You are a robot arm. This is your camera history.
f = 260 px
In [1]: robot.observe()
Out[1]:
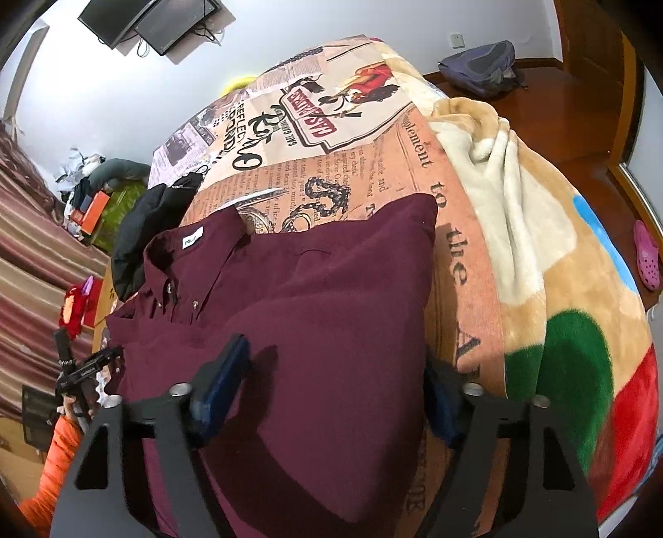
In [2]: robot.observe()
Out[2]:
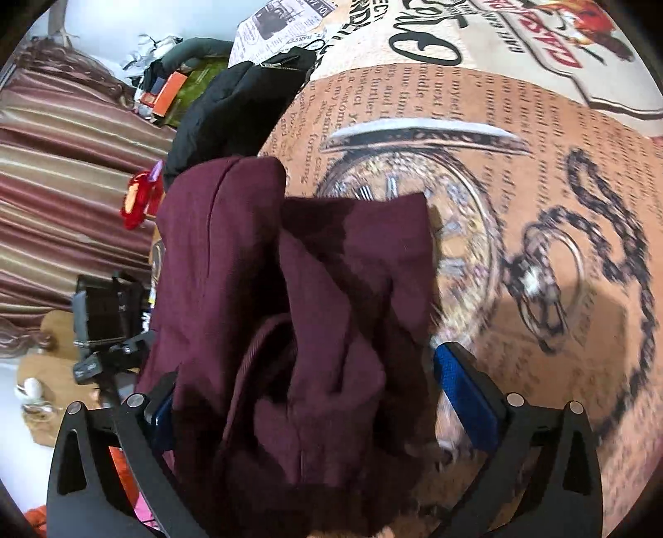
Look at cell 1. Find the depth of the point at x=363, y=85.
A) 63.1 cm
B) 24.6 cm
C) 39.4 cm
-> C) 39.4 cm
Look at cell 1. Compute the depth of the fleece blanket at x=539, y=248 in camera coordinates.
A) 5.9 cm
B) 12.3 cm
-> B) 12.3 cm
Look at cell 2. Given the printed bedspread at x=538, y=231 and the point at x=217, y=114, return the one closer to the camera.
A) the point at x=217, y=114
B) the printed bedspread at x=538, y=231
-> B) the printed bedspread at x=538, y=231
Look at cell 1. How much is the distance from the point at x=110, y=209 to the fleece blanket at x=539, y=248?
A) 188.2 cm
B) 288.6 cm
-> A) 188.2 cm
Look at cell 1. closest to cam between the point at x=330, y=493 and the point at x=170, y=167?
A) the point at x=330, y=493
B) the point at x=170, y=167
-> A) the point at x=330, y=493
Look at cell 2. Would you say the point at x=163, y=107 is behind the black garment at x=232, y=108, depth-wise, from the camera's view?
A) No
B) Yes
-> B) Yes
